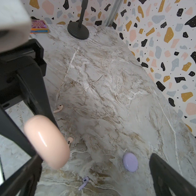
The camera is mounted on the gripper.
Query: longest dimension the pink charging case at (46, 140)
Result: About 48 mm.
Query: The pink charging case at (46, 140) vs the shut lavender case at (130, 162), which is nearer the lens?
Result: The pink charging case.
